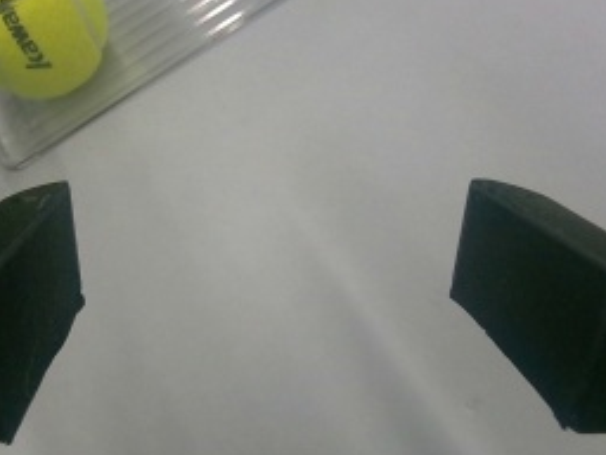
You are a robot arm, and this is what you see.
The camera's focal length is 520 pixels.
The distance from the tennis ball at <29, 17> to the surface at <443, 141> is 172 mm.
When the surface at <140, 124> and the surface at <524, 171> are compared by distance to the camera, the closer is the surface at <524, 171>.
From the lens, the surface at <365, 202> is about 204 mm away.
